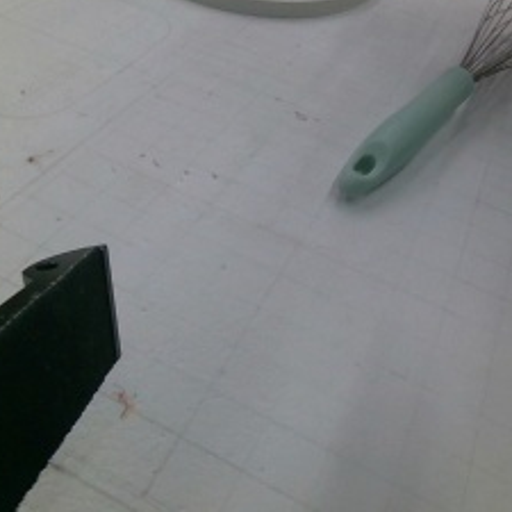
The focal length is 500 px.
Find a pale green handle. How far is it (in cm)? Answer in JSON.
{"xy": [401, 135], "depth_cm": 26.5}
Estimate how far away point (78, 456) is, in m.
0.16
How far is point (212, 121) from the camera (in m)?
0.28
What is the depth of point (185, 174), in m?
0.25
